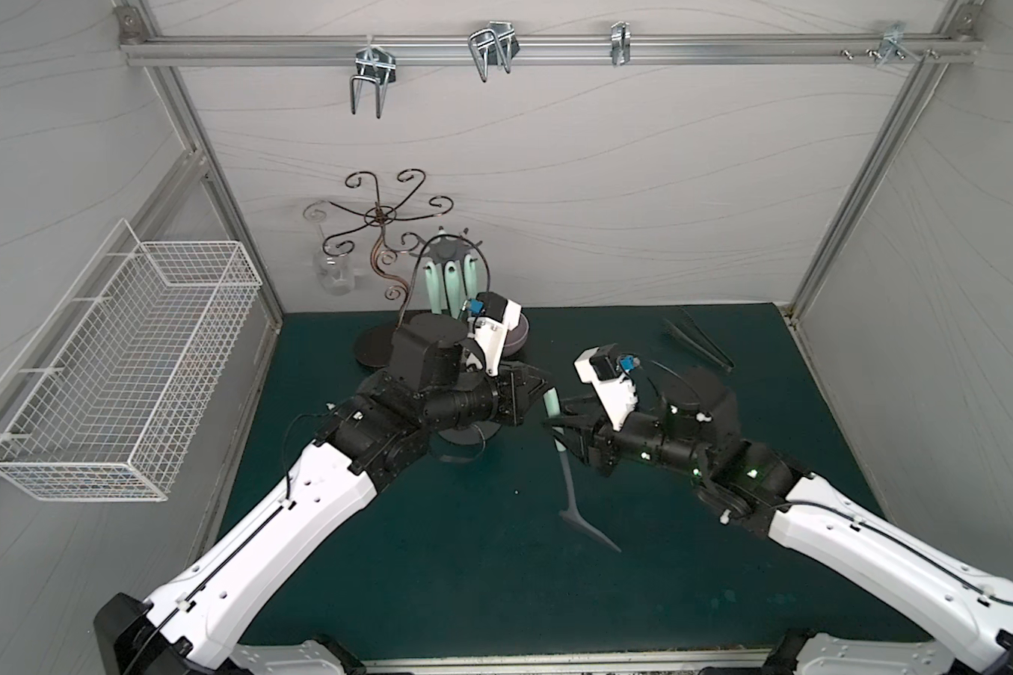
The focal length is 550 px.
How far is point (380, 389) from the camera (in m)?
0.54
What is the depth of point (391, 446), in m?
0.49
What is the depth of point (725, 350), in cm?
115.5
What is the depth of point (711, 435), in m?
0.54
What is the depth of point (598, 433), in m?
0.61
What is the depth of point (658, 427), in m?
0.61
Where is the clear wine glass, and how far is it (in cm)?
(330, 269), 100.7 cm
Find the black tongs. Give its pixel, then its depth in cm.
(714, 354), 115.9 cm
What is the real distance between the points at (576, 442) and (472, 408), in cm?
14.8
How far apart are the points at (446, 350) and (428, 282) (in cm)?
25.6
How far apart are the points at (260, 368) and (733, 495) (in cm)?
102.5
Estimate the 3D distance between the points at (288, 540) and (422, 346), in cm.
19.4
